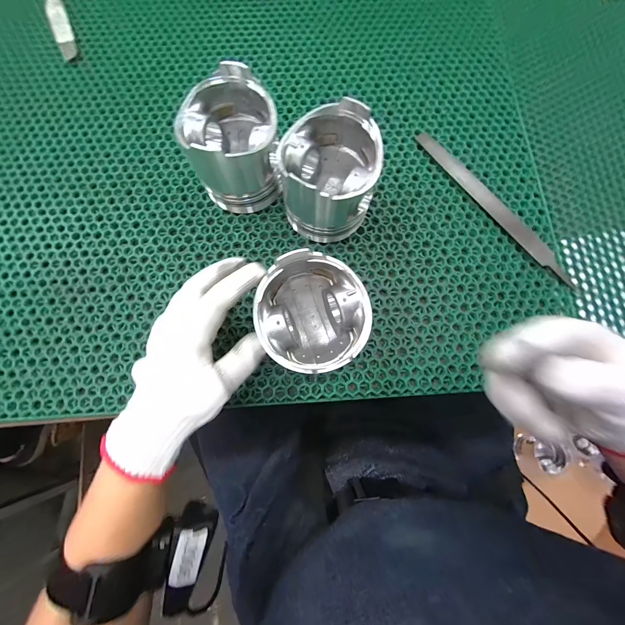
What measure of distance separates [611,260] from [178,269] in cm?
47.8

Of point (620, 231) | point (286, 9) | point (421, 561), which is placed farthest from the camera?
point (286, 9)

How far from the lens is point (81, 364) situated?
271mm

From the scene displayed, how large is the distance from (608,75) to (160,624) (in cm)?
87.8

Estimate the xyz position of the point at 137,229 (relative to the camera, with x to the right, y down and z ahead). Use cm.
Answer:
(-19.5, -9.3, 29.7)

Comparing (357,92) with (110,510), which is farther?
(357,92)

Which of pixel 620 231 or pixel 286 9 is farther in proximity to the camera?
pixel 286 9

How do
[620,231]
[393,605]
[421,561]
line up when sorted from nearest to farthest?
[393,605] < [421,561] < [620,231]

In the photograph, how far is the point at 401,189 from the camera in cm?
30.7

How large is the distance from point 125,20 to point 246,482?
65.9cm

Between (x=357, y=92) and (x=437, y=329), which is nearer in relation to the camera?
(x=437, y=329)

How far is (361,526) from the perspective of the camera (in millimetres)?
216

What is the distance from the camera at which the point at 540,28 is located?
359 mm

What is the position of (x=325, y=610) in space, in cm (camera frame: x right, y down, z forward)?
(0.8, 18.0, 16.1)

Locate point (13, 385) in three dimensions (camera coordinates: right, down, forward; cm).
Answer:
(-29.9, 7.3, 26.7)

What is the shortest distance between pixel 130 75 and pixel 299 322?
386 millimetres

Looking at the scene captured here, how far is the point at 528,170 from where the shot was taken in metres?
0.31

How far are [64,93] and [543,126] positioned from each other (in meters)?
0.59

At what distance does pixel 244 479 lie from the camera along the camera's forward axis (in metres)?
0.40

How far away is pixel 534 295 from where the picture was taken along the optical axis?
0.28m

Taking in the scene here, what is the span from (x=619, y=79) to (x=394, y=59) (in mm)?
292

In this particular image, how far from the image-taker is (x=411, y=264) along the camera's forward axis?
291mm

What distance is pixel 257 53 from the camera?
0.34 m
